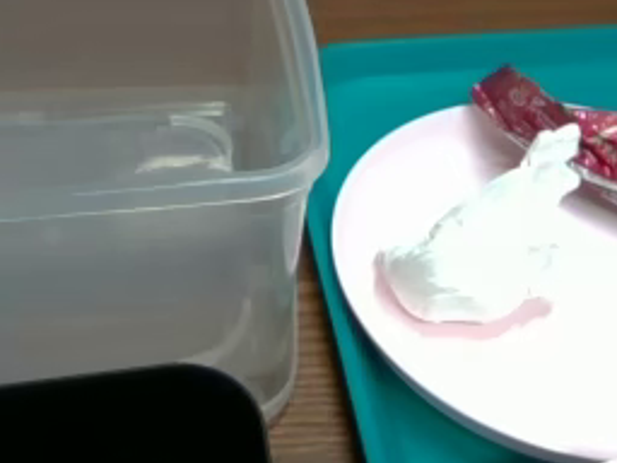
How far does the camera sit from pixel column 208, row 112, in cm? Leave out the unit. -> 36.4
How far does the camera sit from pixel column 295, row 348, in cm? Leave out the unit. -> 25.7
How far does the camera sit from pixel column 249, row 88, in cm? Leave out the unit. -> 33.3
How far does the camera sit from pixel column 203, row 353, in cm? Leave out the unit. -> 23.9
How far does the camera sit from pixel column 461, row 18, in cm? Leave out the unit. -> 46.6
How far does the camera sit from pixel column 256, row 10, in cm? Leave out the unit. -> 30.9
Range to pixel column 280, row 85, in cm? Leave out the unit. -> 24.5
